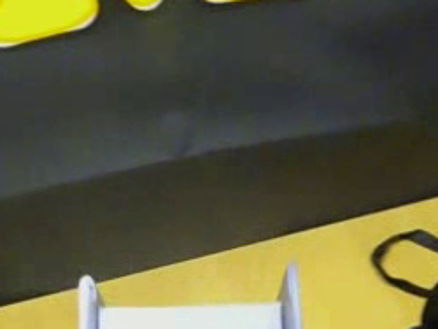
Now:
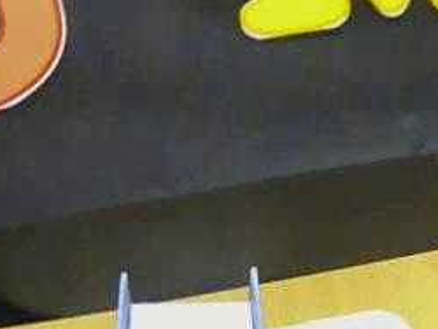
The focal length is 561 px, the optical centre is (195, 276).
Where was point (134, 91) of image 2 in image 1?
out of view
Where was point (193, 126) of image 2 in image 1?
out of view
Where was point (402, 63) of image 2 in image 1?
[167, 60]
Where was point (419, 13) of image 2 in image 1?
[179, 3]
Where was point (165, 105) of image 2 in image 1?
out of view
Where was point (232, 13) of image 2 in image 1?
out of view
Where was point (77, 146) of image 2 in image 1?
out of view
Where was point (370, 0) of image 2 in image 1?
out of view
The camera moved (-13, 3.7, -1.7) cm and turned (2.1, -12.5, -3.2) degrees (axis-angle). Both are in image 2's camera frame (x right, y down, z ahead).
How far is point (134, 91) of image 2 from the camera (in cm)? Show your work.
In image 1: out of view, so can't triangulate
Depth ~ 56.1 cm
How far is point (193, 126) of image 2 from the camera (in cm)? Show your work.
In image 1: out of view, so can't triangulate
Depth ~ 58.9 cm
